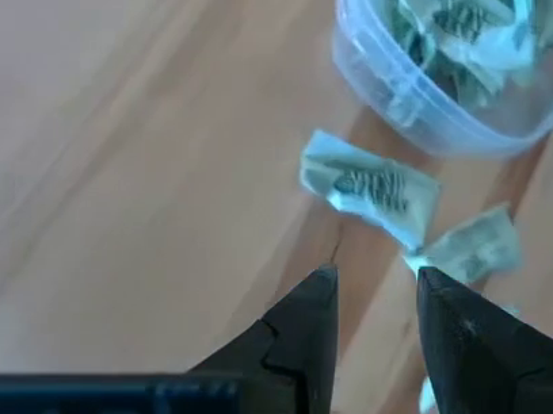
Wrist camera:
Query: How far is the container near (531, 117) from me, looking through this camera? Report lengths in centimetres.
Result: ~21.3 cm
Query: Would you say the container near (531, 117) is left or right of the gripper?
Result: right
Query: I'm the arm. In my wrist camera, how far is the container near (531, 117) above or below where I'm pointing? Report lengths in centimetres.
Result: 2.7 cm up
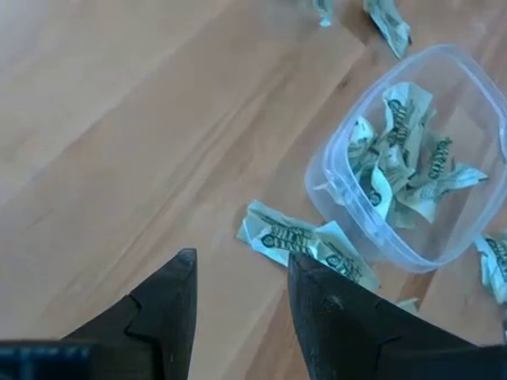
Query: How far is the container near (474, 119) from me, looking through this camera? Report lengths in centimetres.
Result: ~29.6 cm
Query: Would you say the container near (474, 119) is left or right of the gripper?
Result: right
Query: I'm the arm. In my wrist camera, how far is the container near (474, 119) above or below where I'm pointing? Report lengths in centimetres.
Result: 2.2 cm up
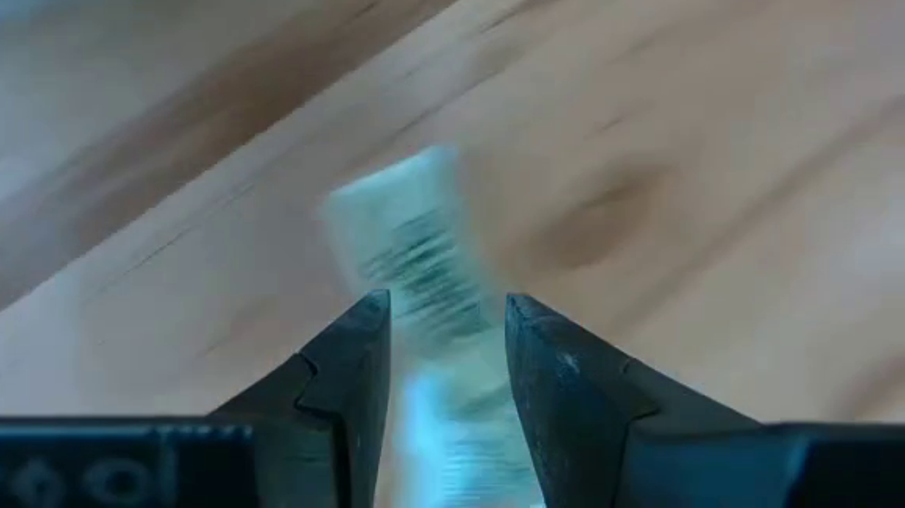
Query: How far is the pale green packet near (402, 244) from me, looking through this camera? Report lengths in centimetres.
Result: ~11.8 cm
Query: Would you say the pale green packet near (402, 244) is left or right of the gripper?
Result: left
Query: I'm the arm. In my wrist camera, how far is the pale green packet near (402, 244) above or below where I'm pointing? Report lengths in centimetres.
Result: 1.2 cm up
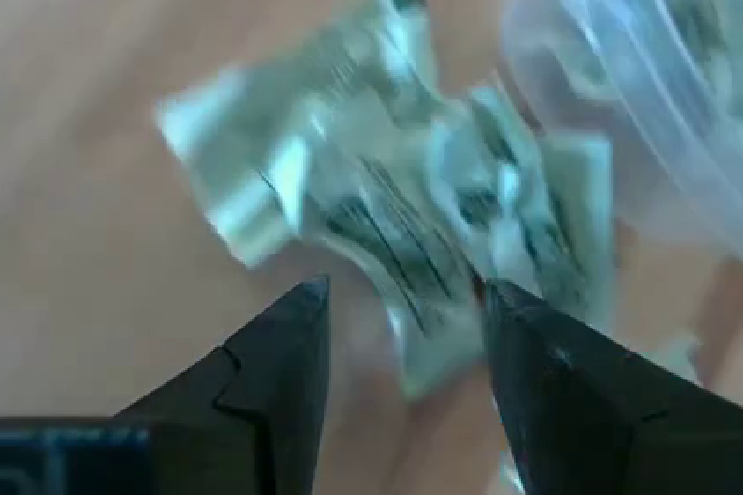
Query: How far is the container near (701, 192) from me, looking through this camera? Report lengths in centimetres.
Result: ~14.8 cm
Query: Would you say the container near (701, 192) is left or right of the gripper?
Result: right
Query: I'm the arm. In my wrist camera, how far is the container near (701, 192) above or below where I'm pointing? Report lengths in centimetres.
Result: 0.9 cm up
